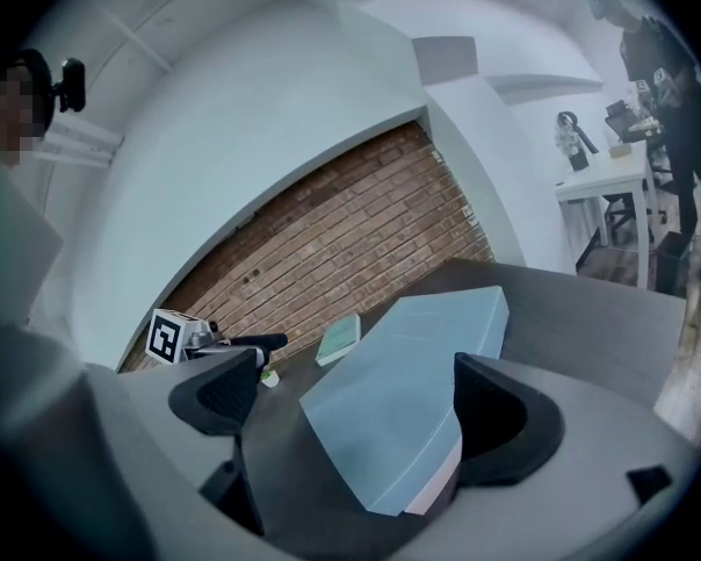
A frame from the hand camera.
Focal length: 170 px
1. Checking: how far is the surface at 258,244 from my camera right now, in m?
About 0.762 meters.
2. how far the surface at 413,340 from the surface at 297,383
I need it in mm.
My estimate is 498 millimeters.
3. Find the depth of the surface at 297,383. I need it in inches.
22.3 inches, roughly.
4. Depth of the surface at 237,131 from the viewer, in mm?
The surface at 237,131 sits about 539 millimeters away.
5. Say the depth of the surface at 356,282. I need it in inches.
Close to 31.1 inches.
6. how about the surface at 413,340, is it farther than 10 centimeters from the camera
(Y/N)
Y
